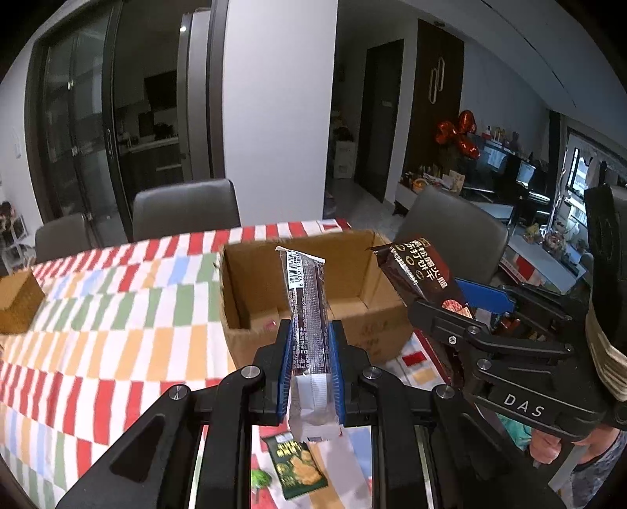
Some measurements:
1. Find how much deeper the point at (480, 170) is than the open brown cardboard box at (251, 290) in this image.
Estimated 197.1 centimeters.
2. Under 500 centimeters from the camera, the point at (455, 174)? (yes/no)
Yes
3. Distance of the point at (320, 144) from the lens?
It's 127.1 centimeters away.
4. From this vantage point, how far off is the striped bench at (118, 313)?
36.8 centimeters or so.
